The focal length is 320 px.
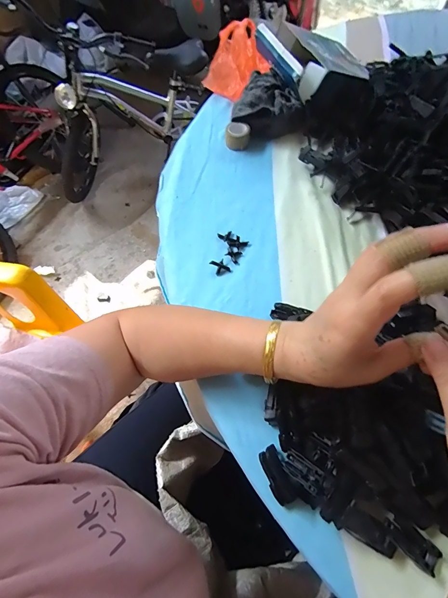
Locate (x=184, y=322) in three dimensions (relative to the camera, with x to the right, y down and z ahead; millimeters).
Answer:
(-40, 24, 320)

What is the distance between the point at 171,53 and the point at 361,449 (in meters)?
1.469

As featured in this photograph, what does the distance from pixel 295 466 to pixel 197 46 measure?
1480mm

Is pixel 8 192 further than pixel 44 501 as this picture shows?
Yes

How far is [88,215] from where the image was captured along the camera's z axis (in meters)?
1.659

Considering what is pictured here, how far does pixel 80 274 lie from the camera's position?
1.433 metres

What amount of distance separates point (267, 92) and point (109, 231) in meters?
1.269

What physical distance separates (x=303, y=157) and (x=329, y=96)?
0.107 meters

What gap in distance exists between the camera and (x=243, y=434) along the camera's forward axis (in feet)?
1.035

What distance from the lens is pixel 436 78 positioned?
1.346 feet

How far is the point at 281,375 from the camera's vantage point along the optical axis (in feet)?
0.871

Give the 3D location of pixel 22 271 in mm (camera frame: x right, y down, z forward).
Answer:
(-429, -59, 678)

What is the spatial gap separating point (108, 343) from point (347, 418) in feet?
0.750

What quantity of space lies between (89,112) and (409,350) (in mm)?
1537

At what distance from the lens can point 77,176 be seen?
1.638 metres

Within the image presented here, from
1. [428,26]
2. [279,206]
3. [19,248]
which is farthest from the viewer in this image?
[19,248]

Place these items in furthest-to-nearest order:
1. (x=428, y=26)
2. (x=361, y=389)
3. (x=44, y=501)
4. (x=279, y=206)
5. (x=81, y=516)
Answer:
(x=428, y=26) → (x=279, y=206) → (x=361, y=389) → (x=81, y=516) → (x=44, y=501)

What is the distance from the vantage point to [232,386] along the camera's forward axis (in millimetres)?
336

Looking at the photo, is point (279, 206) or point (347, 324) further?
point (279, 206)

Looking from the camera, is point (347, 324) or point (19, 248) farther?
point (19, 248)

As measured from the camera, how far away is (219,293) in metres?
0.389

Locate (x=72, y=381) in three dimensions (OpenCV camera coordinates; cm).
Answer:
(-12.1, 6.6, 25.6)

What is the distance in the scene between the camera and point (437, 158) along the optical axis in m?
0.344
